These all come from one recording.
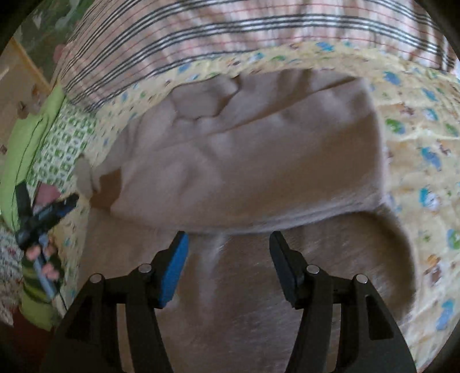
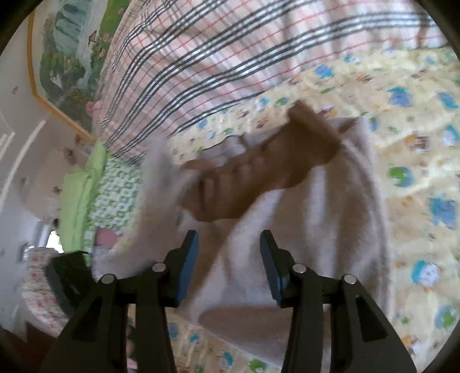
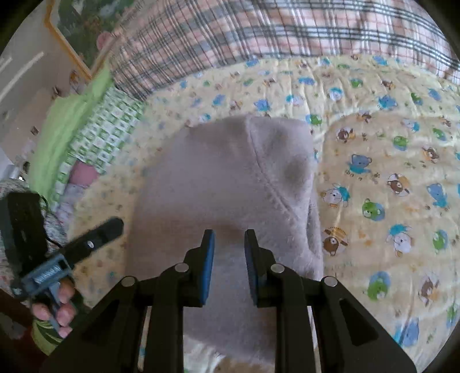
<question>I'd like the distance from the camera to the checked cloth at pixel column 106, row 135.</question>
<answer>55.1 cm</answer>
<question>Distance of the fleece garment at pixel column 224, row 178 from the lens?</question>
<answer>18.7 cm</answer>
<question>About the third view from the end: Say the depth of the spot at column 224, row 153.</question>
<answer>21.9 cm</answer>
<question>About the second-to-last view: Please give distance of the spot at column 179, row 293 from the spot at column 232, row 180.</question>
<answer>22.8 cm</answer>
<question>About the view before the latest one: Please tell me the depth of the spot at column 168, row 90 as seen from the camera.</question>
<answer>37.8 cm</answer>
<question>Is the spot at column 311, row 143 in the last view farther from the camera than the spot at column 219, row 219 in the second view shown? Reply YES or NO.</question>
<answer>NO</answer>
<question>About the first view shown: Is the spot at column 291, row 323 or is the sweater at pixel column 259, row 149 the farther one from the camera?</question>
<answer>the sweater at pixel column 259, row 149</answer>
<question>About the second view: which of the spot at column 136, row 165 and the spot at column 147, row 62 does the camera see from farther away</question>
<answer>the spot at column 136, row 165</answer>
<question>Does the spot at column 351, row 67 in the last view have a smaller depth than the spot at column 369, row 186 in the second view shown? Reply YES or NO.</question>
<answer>NO</answer>
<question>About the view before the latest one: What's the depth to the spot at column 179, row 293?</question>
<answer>6.7 cm</answer>
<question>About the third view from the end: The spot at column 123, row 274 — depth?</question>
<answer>18.7 cm</answer>
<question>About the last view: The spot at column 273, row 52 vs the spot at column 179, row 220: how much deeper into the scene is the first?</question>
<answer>15.0 cm</answer>
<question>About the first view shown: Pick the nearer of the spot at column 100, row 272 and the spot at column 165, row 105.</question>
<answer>the spot at column 100, row 272</answer>
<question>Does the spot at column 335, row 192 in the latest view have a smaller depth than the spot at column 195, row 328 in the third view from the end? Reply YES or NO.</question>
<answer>NO</answer>
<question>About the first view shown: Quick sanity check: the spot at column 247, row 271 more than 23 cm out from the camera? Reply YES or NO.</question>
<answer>NO</answer>
